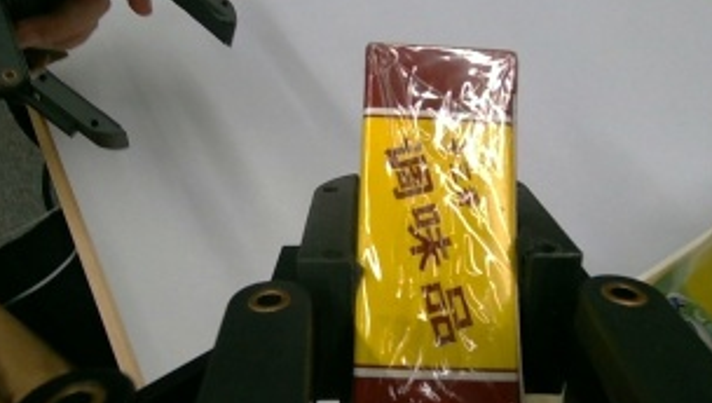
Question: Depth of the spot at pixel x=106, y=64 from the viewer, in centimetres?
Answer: It's roughly 38.7 centimetres from the lens.

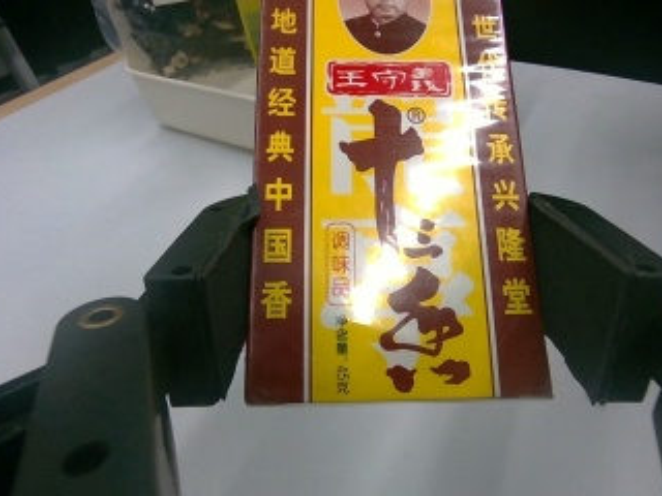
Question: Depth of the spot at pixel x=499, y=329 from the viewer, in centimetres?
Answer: It's roughly 7.9 centimetres from the lens.

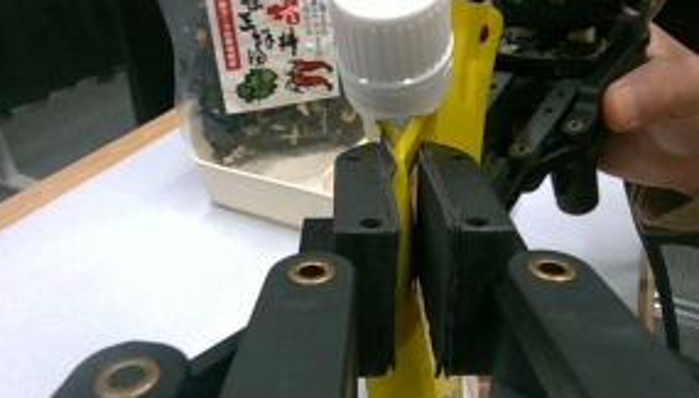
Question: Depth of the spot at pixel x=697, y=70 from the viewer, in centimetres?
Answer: It's roughly 23.1 centimetres from the lens.

